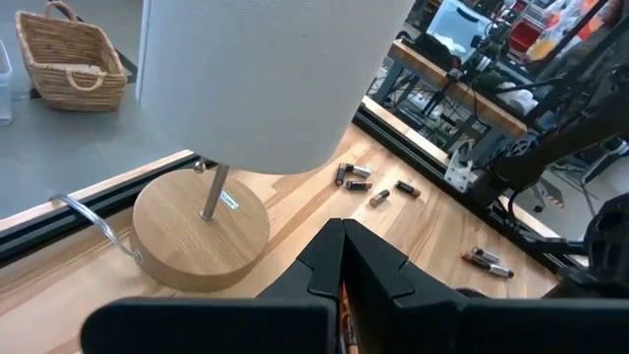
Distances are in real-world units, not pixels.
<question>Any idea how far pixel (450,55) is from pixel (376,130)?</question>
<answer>1.266 m</answer>
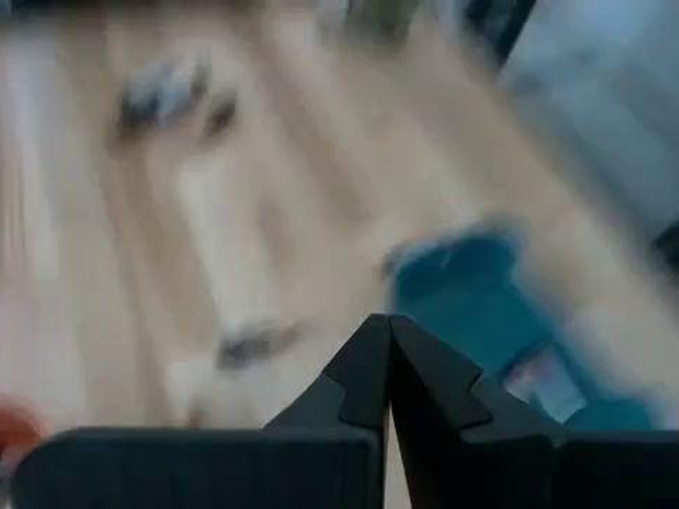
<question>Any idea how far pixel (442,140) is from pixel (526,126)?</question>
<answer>0.091 m</answer>
